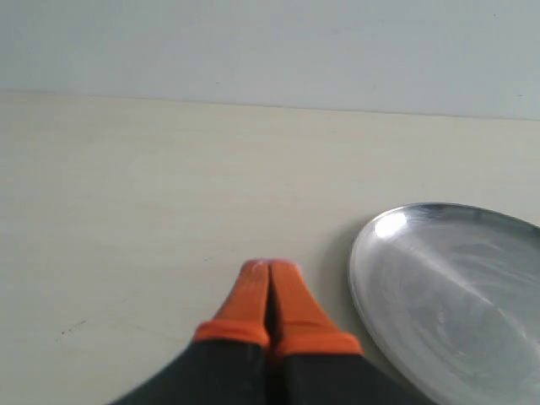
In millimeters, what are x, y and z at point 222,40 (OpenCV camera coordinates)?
(-66, -206, 600)

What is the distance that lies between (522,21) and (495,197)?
29.4cm

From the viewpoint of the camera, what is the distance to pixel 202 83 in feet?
2.086

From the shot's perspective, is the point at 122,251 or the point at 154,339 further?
the point at 122,251

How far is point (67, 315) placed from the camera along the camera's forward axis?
0.309 metres

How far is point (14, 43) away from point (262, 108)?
362 millimetres

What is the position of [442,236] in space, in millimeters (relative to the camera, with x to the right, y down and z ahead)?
(175, 53, 420)

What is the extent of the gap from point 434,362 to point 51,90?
2.018 feet

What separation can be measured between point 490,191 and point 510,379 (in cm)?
26.6

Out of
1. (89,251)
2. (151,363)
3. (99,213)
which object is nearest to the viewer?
(151,363)

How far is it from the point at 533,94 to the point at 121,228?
2.161 ft

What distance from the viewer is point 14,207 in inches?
15.96

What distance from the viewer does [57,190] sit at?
0.434 m

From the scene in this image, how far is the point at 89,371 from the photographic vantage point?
27.4cm

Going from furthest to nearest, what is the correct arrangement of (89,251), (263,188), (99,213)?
1. (263,188)
2. (99,213)
3. (89,251)

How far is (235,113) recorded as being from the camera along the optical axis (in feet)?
2.072

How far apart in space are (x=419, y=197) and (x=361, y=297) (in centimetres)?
19.3

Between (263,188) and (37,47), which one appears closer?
(263,188)

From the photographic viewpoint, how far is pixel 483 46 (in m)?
0.627

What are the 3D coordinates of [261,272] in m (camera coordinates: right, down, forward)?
(-0.002, 0.023, 0.107)

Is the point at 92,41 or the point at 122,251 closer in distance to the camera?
the point at 122,251

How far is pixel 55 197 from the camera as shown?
42.3 cm

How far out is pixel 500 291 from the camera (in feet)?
1.203
